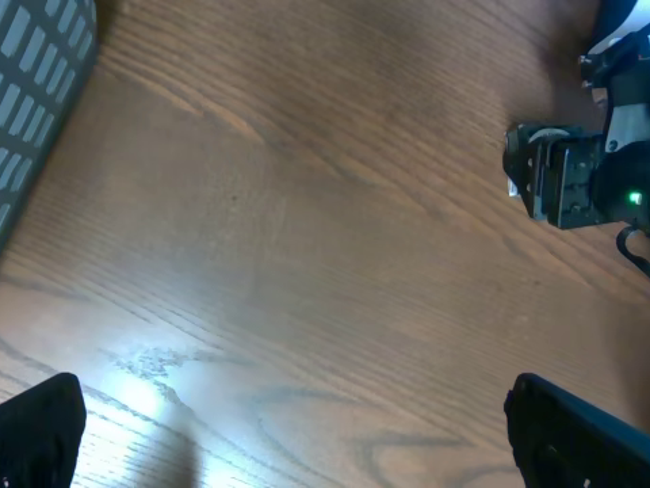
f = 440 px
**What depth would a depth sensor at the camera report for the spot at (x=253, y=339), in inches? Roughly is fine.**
15 in

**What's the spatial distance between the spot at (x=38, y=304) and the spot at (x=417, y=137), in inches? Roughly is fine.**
14 in

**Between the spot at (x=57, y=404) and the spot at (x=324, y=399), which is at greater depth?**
the spot at (x=324, y=399)

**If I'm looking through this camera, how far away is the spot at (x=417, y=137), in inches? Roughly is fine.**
16 in

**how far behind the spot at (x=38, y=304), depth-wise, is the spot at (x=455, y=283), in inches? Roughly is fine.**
3 in

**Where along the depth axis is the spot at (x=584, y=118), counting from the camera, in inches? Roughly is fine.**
18 in

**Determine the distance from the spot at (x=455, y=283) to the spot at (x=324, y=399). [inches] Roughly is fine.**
6 in

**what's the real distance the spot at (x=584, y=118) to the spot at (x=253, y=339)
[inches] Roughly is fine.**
15 in

